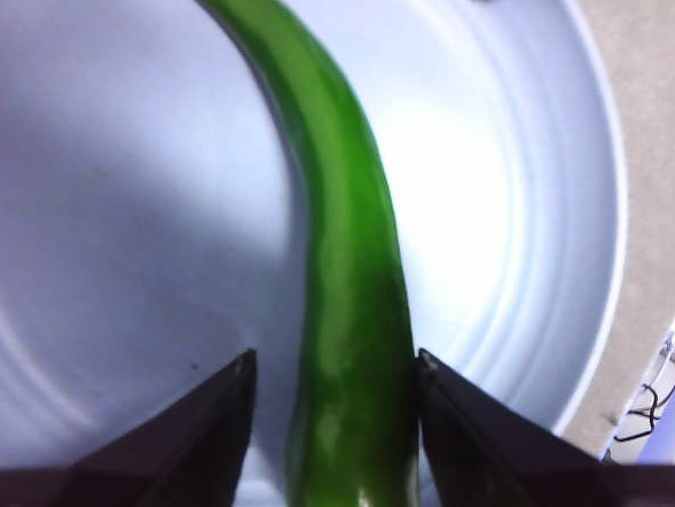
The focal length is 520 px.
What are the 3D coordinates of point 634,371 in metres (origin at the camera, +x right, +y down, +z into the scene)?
(0.148, 0.059, 0.260)

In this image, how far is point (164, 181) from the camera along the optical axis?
0.685ft

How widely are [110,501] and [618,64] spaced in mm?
305

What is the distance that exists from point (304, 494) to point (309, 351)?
0.036 metres

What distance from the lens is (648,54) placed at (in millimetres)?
282

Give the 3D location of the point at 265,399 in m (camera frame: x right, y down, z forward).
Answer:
(-0.029, 0.059, 0.208)

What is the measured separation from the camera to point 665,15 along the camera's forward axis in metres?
0.287

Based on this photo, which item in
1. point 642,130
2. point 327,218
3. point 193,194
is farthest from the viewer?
point 642,130

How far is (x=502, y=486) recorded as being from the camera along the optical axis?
8.1 centimetres

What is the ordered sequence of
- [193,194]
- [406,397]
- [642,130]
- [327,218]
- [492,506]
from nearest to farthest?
[492,506], [406,397], [327,218], [193,194], [642,130]

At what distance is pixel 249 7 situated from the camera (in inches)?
8.22

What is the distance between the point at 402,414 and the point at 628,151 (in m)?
0.217

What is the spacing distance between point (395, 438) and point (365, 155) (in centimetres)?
9.7

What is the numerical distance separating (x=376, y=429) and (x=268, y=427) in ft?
0.311

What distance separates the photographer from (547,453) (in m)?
0.082

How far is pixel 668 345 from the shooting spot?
265mm

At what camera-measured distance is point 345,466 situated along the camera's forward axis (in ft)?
0.405

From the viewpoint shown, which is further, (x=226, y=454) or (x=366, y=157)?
(x=366, y=157)

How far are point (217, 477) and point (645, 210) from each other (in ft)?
0.846

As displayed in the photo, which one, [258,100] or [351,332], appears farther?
[258,100]

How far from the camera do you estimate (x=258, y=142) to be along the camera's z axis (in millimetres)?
215

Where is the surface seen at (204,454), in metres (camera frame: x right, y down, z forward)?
(-0.024, 0.036, 0.094)
